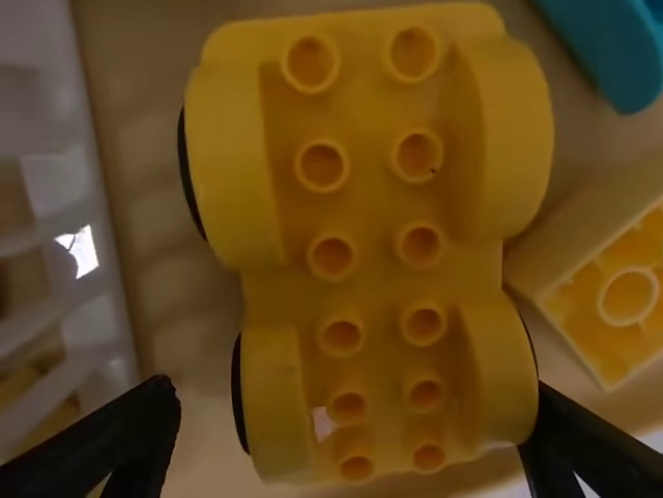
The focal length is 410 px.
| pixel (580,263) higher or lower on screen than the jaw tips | higher |
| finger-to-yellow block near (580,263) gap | 6.0 centimetres |
